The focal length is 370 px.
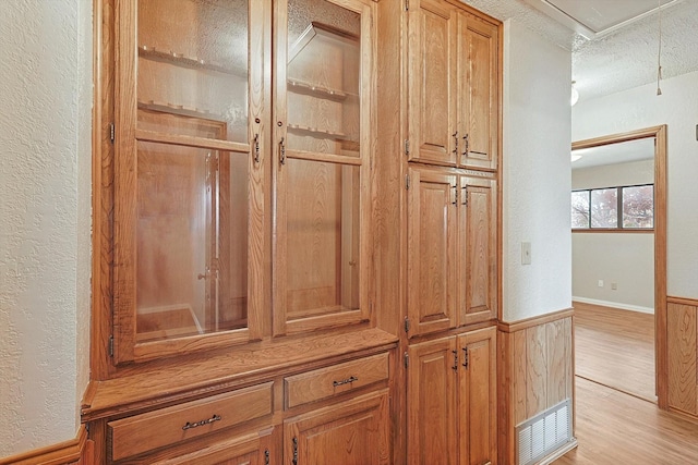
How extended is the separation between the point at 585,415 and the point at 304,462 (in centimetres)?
229

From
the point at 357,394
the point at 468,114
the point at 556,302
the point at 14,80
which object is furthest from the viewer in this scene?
the point at 556,302

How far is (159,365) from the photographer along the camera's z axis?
121 cm

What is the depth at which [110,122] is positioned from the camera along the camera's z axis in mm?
1115

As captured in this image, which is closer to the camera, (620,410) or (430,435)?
(430,435)

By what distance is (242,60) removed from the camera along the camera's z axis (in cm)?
137

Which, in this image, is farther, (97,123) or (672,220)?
(672,220)

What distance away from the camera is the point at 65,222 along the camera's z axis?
0.86 metres

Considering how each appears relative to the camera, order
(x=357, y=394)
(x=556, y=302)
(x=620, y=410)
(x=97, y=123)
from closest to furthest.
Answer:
(x=97, y=123) < (x=357, y=394) < (x=556, y=302) < (x=620, y=410)

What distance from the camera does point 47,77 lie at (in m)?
0.83

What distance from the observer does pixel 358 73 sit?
1658mm

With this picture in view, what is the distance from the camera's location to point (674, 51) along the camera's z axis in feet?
7.59

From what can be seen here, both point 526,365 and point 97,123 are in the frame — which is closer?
point 97,123

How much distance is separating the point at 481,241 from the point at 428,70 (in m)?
0.87

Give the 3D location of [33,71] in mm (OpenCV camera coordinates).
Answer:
(-701, -359, 814)

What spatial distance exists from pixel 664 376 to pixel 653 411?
269 mm

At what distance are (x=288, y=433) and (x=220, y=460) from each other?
241 mm

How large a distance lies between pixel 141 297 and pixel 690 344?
3.45m

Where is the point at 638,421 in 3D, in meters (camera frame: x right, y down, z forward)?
(2.01, 1.31, 2.54)

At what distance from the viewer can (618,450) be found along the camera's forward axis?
2221 mm

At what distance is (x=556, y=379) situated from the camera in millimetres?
2176

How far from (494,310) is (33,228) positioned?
1907 millimetres

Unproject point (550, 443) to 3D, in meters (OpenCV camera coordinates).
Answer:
(1.17, 1.23, 2.13)
